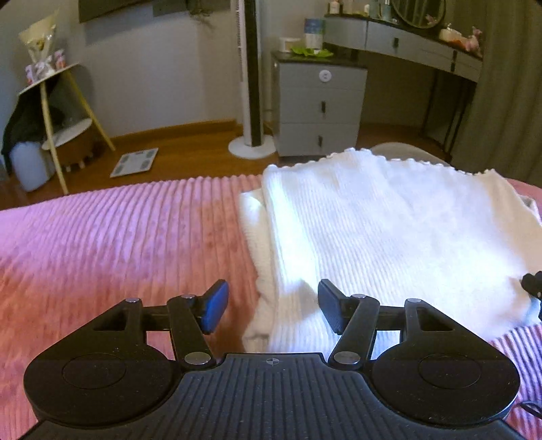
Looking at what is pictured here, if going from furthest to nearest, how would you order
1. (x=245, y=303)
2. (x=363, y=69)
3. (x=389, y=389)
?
(x=363, y=69)
(x=245, y=303)
(x=389, y=389)

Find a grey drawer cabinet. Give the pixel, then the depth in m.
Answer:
(320, 108), 1.038 m

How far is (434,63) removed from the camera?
85.1cm

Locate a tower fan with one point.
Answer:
(252, 85)

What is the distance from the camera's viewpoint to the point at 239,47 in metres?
0.965

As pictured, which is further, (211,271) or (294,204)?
(294,204)

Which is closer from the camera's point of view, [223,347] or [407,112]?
[223,347]

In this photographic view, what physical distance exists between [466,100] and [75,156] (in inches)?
94.47

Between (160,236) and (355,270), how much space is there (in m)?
0.181

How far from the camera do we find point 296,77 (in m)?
0.931

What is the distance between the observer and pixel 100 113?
1.300m

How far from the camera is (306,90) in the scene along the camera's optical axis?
3.195ft

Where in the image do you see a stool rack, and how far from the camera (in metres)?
[71, 134], 1.095 metres

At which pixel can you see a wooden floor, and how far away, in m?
[190, 146], 1.417 m

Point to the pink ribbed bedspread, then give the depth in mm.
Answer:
(119, 244), 223 mm

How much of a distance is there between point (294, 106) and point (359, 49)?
40.3cm

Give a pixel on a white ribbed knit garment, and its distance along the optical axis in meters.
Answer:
(390,237), 0.215 meters

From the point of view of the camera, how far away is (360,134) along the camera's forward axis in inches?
56.86

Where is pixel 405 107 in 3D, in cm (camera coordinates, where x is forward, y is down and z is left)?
(141.3, -78.2, -91.9)

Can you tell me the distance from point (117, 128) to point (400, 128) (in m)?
1.954

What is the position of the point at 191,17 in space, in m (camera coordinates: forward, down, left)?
(1.000, -1.125, 0.428)

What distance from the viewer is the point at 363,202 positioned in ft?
0.801

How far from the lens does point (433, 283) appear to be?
0.594ft
